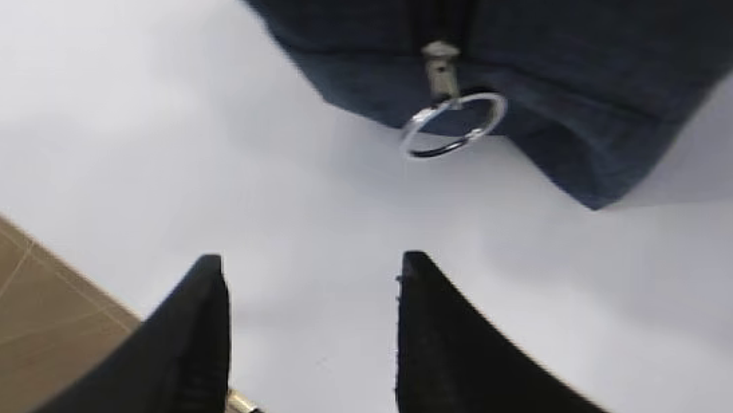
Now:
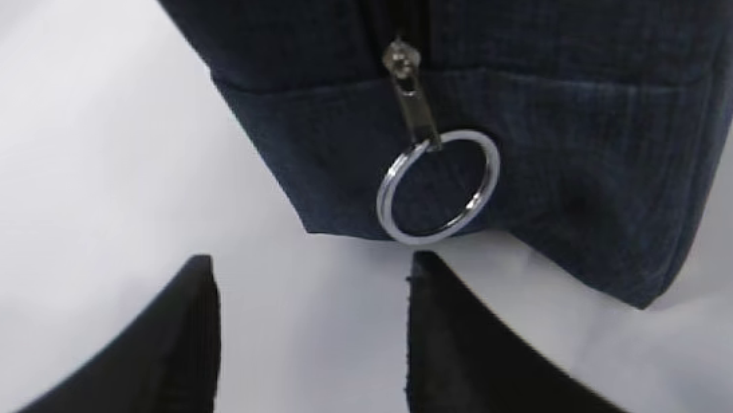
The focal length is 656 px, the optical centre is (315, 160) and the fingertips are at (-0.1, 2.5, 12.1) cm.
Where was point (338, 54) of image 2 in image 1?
[384, 39]
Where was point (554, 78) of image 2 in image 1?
[565, 89]
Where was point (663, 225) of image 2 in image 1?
[623, 182]
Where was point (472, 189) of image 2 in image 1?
[476, 123]
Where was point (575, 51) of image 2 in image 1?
[586, 82]
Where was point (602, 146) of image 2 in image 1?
[593, 135]
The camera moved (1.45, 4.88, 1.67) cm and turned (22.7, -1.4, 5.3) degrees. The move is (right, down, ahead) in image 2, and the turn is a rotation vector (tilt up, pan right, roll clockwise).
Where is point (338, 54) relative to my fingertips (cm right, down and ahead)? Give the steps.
In image 1: (384, 39)
Lens distortion: small
Corrected for the turn = (384, 39) rotated by (-22.7, 1.4, -5.3) degrees = (401, 295)
Disparity in y = 295 - 54 = 241 px
Pixels from centre = 295 - 160 = 135 px
Depth = (focal length * move down - pixels from centre * move ahead) / disparity = (656 * 4.88 - 135 * 1.67) / 241 = (3201.28 - 225.45) / 241 = 2975.83 / 241 = 12.3 cm
Right of the camera = (x - centre x) * depth / focal length = (338 - 315) * 12.3 / 656 = 0.4 cm
Down from the camera = (y - centre y) * depth / focal length = (54 - 160) * 12.3 / 656 = -2.0 cm
From the fingertips = (right, down, depth) - fingertips = (0.4, -2.0, 12.3) - (-0.1, 2.5, 12.1) = (0.5, -4.5, 0.2) cm
Between the fingers? no
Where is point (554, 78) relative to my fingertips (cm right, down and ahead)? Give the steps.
In image 1: (565, 89)
Lens distortion: small
Corrected for the turn = (565, 89) rotated by (-22.7, 1.4, -5.3) degrees = (596, 330)
Disparity in y = 330 - 78 = 252 px
Pixels from centre = 330 - 160 = 170 px
Depth = (focal length * move down - pixels from centre * move ahead) / disparity = (656 * 4.88 - 170 * 1.67) / 252 = (3201.28 - 283.9) / 252 = 2917.38 / 252 = 11.6 cm
Right of the camera = (x - centre x) * depth / focal length = (554 - 315) * 11.6 / 656 = 4.2 cm
Down from the camera = (y - centre y) * depth / focal length = (78 - 160) * 11.6 / 656 = -1.4 cm
From the fingertips = (right, down, depth) - fingertips = (4.2, -1.4, 11.6) - (-0.1, 2.5, 12.1) = (4.3, -3.9, -0.5) cm
Between the fingers? no
